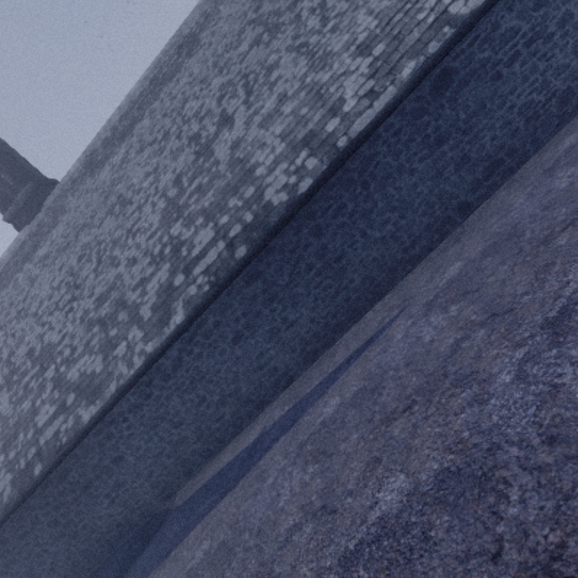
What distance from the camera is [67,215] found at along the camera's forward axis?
16.8 m

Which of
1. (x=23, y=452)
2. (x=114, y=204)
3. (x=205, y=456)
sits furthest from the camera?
(x=114, y=204)

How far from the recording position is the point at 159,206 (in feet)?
43.6

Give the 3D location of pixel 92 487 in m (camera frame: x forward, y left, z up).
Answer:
(12.56, 5.11, -5.26)

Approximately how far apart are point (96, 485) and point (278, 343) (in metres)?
6.34

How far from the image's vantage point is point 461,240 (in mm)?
9176

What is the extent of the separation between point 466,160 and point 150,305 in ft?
26.6

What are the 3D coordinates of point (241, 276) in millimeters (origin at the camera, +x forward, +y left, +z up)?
(10767, 1010, 249)

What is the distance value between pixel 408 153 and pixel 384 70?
174 centimetres

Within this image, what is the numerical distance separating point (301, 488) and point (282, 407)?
3.86 m

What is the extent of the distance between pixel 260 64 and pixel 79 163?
25.9ft

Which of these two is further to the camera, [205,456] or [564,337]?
[205,456]

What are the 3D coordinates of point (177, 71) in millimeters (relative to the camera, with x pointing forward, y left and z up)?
(15307, 3280, 6580)

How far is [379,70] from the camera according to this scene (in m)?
9.85

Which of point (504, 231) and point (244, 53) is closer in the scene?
point (504, 231)

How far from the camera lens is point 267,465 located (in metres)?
8.46

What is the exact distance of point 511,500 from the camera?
11.3 ft

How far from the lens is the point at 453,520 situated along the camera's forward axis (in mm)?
3780

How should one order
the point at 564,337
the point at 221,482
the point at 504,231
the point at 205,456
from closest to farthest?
the point at 564,337 → the point at 504,231 → the point at 221,482 → the point at 205,456

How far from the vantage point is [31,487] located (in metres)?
12.5

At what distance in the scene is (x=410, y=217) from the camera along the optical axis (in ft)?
33.0

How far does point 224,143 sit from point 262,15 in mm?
3907
